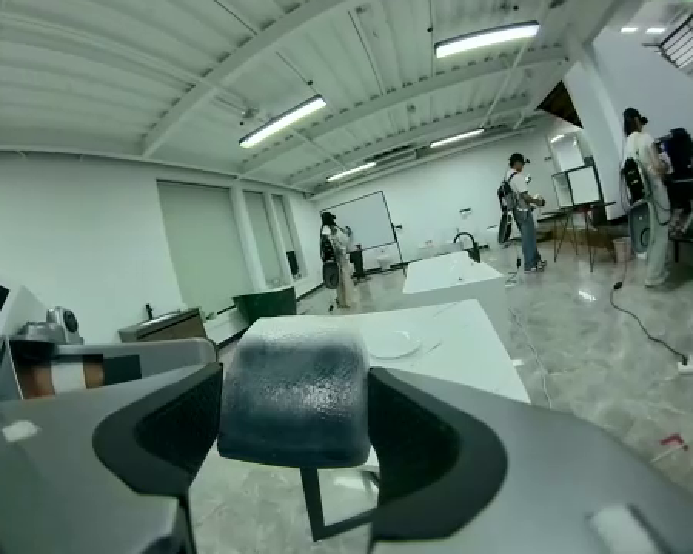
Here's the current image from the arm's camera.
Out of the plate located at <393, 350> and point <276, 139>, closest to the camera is the plate located at <393, 350>.
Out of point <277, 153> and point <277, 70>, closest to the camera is point <277, 70>.
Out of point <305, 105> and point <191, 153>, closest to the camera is point <305, 105>.
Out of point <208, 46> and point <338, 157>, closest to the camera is point <208, 46>.
